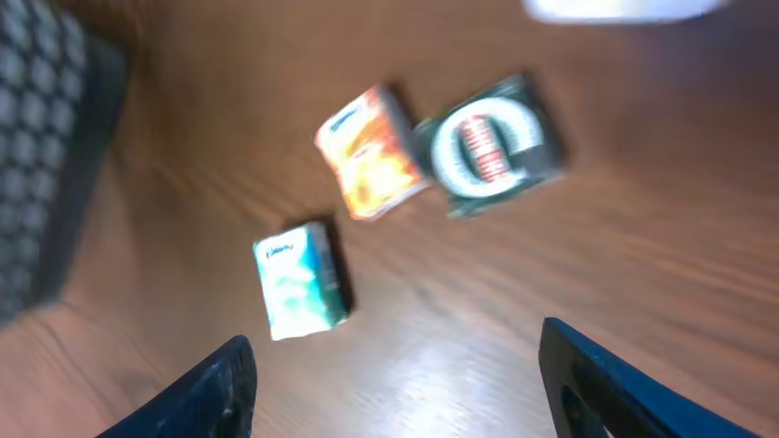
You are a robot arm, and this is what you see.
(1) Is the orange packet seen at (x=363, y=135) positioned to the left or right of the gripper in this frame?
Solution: left
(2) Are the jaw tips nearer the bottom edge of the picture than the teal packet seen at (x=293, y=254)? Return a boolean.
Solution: true
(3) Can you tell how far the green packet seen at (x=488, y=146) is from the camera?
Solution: approximately 22.7 cm
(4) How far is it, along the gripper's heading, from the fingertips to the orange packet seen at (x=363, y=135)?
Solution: approximately 18.1 cm
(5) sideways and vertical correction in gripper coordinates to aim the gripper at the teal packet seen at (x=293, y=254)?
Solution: 6.6 cm to the left / 6.8 cm down
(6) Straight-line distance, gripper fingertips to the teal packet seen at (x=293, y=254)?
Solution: approximately 19.5 cm
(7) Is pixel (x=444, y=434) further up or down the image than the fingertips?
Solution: down
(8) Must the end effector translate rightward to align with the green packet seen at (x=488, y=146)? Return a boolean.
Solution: true
